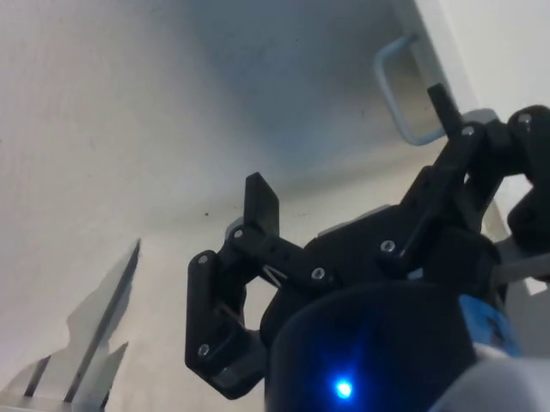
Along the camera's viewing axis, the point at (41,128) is 0.44 metres out.
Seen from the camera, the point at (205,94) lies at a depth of 0.48 metres.
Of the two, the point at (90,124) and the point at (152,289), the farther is the point at (152,289).
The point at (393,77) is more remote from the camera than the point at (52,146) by 0.09 metres.
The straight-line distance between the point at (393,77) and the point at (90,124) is 0.30 metres.
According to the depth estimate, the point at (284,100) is 0.51 metres from the camera.
